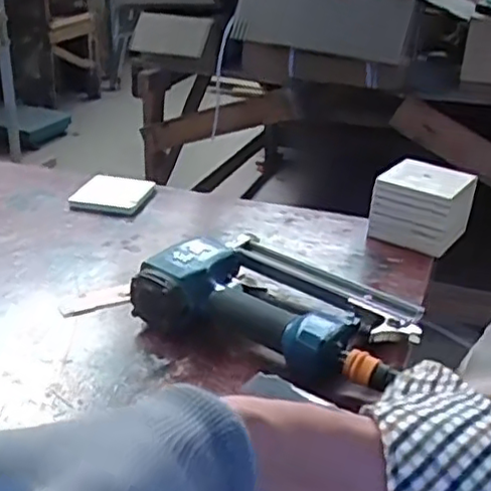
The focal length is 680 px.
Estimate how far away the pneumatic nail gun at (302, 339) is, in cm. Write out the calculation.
Edges: (151, 256), (413, 345)
True size: about 25.9 cm
Apparent size = sqrt((413 - 151)^2 + (345 - 256)^2) = 277 px
Distance from the camera = focal length * true size / apparent size = 680 * 25.9 / 277 = 63.6 cm
